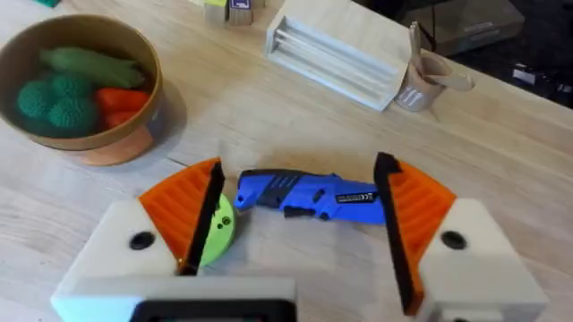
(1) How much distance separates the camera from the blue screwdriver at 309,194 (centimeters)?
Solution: Judging by eye, the blue screwdriver at 309,194 is 35.9cm from the camera.
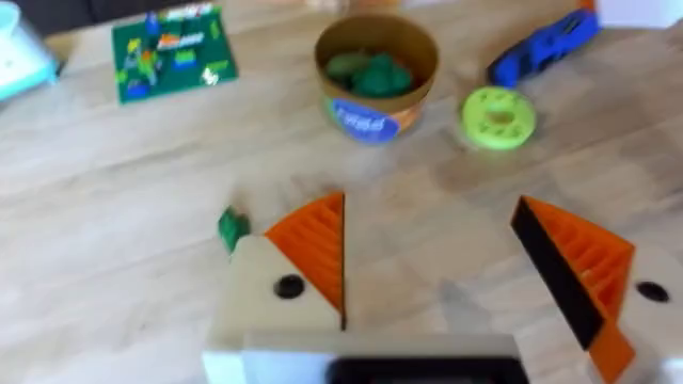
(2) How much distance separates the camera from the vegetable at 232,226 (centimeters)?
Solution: Judging by eye, the vegetable at 232,226 is 43.1cm from the camera.
